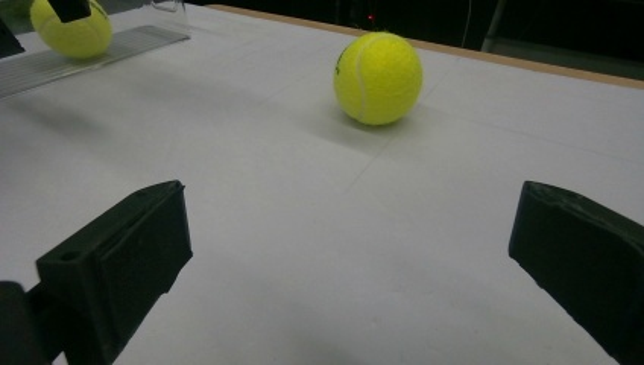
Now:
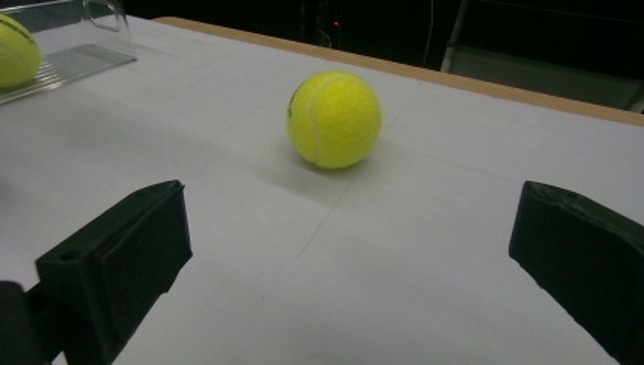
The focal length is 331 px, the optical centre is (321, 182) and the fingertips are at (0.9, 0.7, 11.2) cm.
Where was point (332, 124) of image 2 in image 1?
[378, 78]
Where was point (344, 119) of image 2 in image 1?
[388, 73]
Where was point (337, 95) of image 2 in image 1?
[383, 51]
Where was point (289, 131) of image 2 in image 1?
[335, 89]
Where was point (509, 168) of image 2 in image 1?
[550, 131]
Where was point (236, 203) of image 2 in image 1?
[286, 150]
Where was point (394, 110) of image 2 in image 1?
[432, 80]
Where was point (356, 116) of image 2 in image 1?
[399, 71]
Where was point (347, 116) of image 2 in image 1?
[391, 70]
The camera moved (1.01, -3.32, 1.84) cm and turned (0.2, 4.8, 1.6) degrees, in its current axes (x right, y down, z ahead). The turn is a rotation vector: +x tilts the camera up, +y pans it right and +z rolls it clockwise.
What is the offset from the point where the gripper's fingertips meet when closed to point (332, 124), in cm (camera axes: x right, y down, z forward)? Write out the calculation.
Match in image 1: (378, 78)
Lens distortion: small
Without the rotation = (378, 78) rotated by (-0.2, -4.8, -1.6) degrees = (347, 79)
Disparity in y = 79 - 124 = -45 px
Pixels from centre = 79 - 182 = -103 px
Depth = (focal length * move down - pixels from centre * move ahead) / disparity = (331 * (-3.32) - (-103) * 1.84) / (-45) = (-1098.92 - (-189.52)) / (-45) = -909.4 / (-45) = 20.2 cm
Right of the camera = (x - centre x) * depth / focal length = (332 - 321) * 20.2 / 331 = 0.7 cm
Down from the camera = (y - centre y) * depth / focal length = (124 - 182) * 20.2 / 331 = -3.5 cm
Offset = (right, down, depth) - fingertips = (0.7, -3.5, 20.2) - (0.9, 0.7, 11.2) = (-0.2, -4.2, 9.0) cm
Is that point where the fingertips would close? no
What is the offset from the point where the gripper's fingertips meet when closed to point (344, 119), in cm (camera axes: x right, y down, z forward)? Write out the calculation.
Match in image 1: (388, 73)
Lens distortion: small
Without the rotation = (388, 73) rotated by (-0.2, -4.8, -1.6) degrees = (357, 74)
Disparity in y = 74 - 119 = -45 px
Pixels from centre = 74 - 182 = -108 px
Depth = (focal length * move down - pixels from centre * move ahead) / disparity = (331 * (-3.32) - (-108) * 1.84) / (-45) = (-1098.92 - (-198.72)) / (-45) = -900.2 / (-45) = 20.0 cm
Right of the camera = (x - centre x) * depth / focal length = (344 - 321) * 20.0 / 331 = 1.4 cm
Down from the camera = (y - centre y) * depth / focal length = (119 - 182) * 20.0 / 331 = -3.8 cm
Offset = (right, down, depth) - fingertips = (1.4, -3.8, 20.0) - (0.9, 0.7, 11.2) = (0.5, -4.5, 8.8) cm
Is that point where the fingertips would close? no
